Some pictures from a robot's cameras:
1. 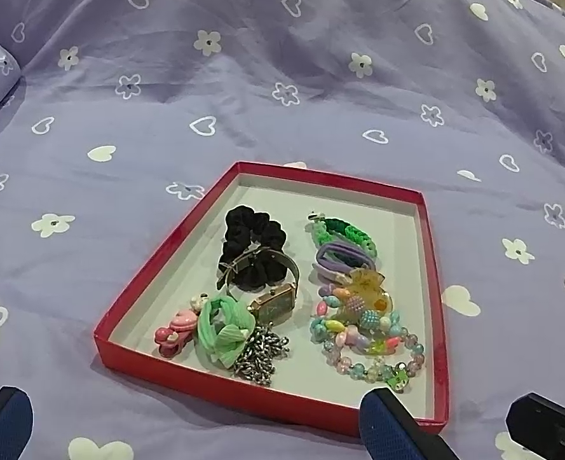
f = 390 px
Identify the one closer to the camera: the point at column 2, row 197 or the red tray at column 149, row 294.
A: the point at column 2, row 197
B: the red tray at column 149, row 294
B
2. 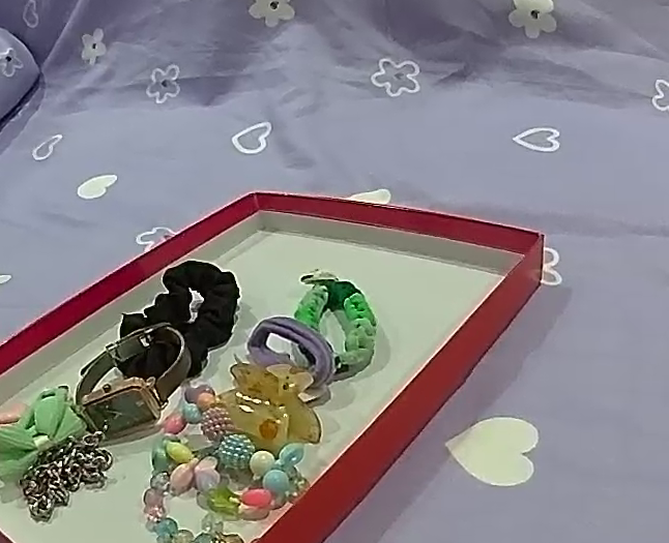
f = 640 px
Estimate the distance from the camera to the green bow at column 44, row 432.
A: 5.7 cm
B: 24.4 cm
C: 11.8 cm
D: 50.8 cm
B
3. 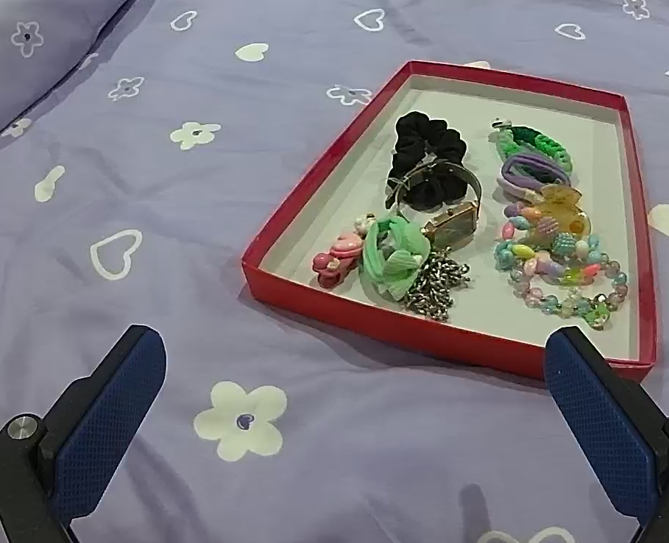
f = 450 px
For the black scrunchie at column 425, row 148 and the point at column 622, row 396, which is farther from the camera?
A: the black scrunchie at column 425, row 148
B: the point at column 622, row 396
A
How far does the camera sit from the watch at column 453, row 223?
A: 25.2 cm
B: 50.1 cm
A
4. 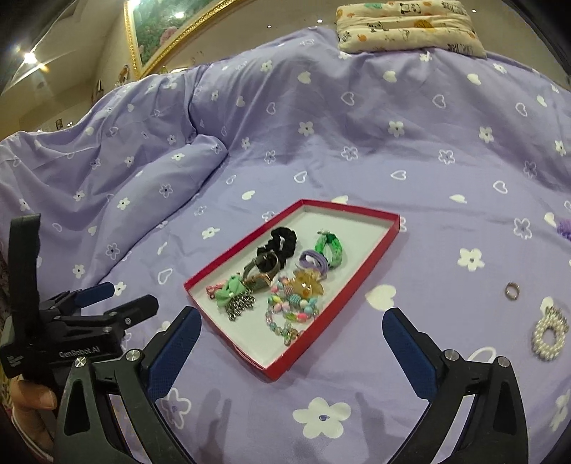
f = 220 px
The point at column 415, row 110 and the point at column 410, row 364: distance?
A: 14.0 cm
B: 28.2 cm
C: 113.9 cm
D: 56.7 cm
D
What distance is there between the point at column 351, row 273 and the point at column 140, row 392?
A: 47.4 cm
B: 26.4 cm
B
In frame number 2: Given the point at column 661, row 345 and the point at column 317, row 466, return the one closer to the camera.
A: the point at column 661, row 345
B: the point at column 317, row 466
B
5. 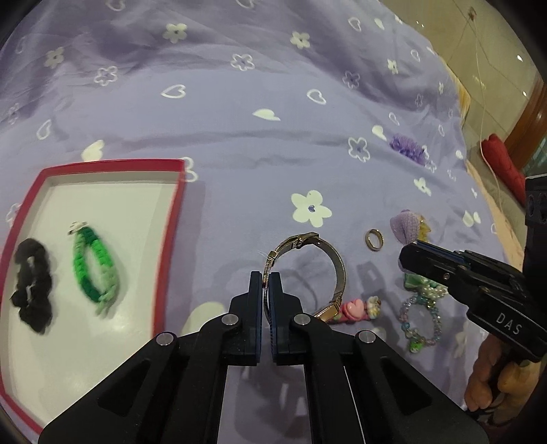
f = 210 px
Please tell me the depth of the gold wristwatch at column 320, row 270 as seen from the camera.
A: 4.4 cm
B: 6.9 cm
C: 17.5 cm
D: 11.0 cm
C
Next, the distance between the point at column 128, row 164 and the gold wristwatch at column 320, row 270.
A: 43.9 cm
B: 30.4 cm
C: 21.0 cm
C
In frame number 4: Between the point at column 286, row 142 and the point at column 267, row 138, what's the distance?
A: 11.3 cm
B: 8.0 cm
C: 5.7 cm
B
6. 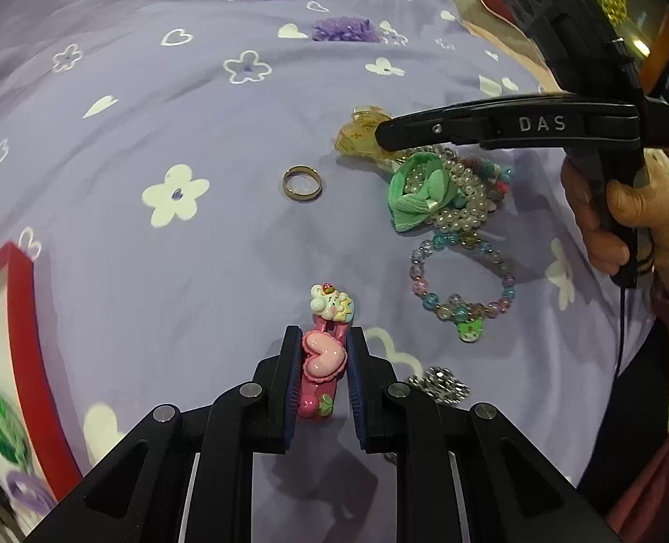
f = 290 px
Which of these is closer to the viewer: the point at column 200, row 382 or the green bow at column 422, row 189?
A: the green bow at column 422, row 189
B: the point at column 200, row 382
B
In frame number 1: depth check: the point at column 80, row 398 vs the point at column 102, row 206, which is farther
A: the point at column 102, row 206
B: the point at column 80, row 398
A
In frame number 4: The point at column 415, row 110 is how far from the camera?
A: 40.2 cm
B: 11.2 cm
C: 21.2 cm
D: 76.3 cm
A
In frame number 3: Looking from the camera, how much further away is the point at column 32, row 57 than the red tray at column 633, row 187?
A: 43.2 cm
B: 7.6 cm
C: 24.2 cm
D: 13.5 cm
D
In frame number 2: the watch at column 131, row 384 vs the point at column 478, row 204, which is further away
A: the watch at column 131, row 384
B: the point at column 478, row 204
B
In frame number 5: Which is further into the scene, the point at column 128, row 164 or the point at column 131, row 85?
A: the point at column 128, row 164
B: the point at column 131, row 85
B
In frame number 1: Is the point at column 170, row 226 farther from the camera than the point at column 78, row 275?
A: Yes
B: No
A
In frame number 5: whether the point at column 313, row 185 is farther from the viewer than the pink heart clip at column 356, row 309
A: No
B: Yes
B
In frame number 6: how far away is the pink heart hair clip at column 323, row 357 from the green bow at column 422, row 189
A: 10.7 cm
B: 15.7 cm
A
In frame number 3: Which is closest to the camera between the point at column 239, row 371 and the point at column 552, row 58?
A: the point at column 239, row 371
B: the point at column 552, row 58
A
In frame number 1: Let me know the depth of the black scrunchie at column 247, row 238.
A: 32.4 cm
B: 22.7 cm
A
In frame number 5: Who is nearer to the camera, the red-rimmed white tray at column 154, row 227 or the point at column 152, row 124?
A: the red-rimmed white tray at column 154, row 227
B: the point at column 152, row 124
A
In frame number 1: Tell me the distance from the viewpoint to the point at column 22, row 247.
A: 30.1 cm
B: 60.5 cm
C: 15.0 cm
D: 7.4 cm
A
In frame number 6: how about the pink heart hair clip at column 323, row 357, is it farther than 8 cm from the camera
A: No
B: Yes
B
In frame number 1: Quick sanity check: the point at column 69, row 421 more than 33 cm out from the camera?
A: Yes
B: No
B
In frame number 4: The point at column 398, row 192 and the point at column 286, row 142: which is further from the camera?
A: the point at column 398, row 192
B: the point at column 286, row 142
B
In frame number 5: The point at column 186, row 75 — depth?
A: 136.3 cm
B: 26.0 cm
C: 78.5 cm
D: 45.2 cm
B
